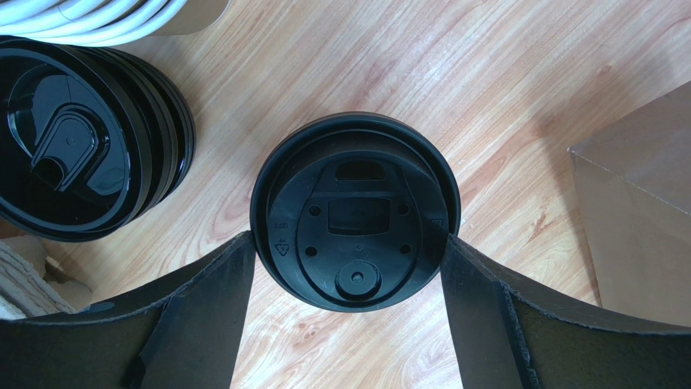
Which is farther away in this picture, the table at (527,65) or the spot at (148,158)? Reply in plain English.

Ranking the table at (527,65) and the spot at (148,158) by depth, the farther comes out as the table at (527,65).

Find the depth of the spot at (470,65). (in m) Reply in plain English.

The spot at (470,65) is at a depth of 0.219 m.

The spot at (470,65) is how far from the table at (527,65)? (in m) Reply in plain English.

Straight-line distance, the table at (527,65) to the spot at (470,65): 0.037 m.

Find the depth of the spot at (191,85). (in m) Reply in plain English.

The spot at (191,85) sits 0.210 m from the camera.

